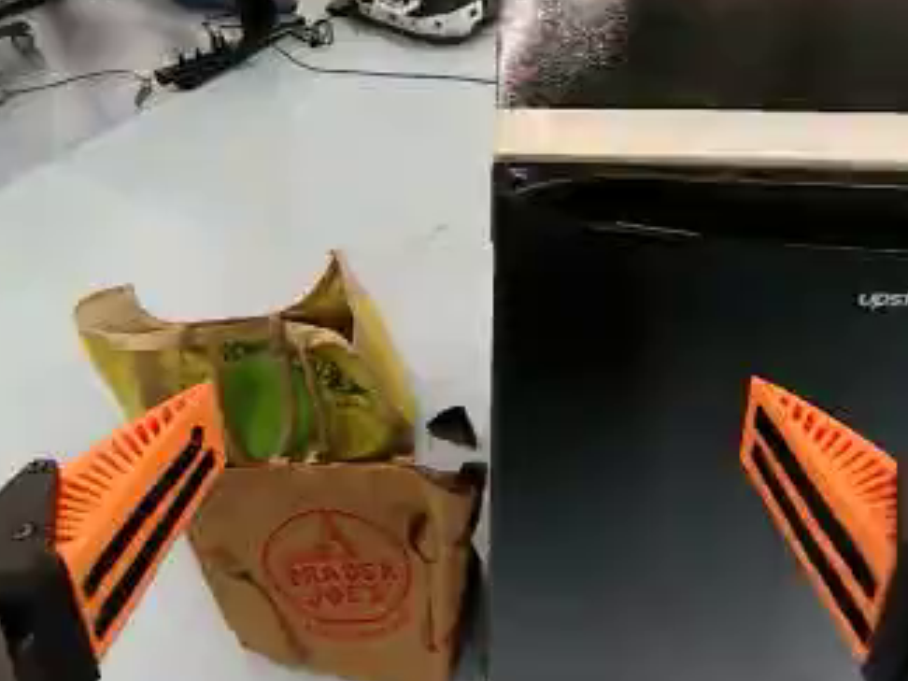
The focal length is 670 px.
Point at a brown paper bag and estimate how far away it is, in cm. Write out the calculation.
Position in the image: (332, 564)
Edges: (193, 541), (465, 580)
Size in pixels = √((465 - 193)² + (580 - 541)²) = 275 px
Physical size ≈ 31.6 cm
Depth = focal length · physical size / size in pixels = 670 · 31.6 / 275 = 77.0 cm
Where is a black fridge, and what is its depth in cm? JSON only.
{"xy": [875, 177], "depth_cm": 33.0}
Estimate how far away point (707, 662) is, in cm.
69.5
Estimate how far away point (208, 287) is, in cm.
138.5
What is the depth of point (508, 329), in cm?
39.1
